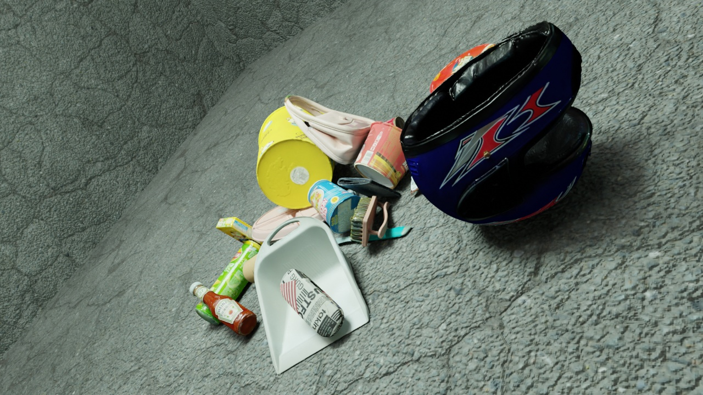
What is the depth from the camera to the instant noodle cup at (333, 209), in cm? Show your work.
Edge pixels: (307, 194), (352, 215)
True span across the view ~ 11.3 cm
Span in the image = sqrt((352 - 307)**2 + (215 - 194)**2) = 50 px
Focal length ~ 500 px
Distance = focal length * true span / span in the image = 500 * 11.3 / 50 = 113.0 cm
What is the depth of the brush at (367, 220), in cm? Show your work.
Edge pixels: (366, 197), (366, 246)
True span across the view ~ 10.3 cm
Span in the image = 246 - 197 = 49 px
Distance = focal length * true span / span in the image = 500 * 10.3 / 49 = 105.1 cm
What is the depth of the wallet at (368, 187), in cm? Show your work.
Edge pixels: (340, 178), (399, 197)
True span across the view ~ 14.2 cm
Span in the image = sqrt((399 - 340)**2 + (197 - 178)**2) = 62 px
Distance = focal length * true span / span in the image = 500 * 14.2 / 62 = 114.5 cm
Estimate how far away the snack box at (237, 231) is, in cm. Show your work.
Edge pixels: (218, 220), (253, 239)
True span across the view ~ 10.5 cm
Span in the image = sqrt((253 - 218)**2 + (239 - 220)**2) = 40 px
Distance = focal length * true span / span in the image = 500 * 10.5 / 40 = 131.2 cm
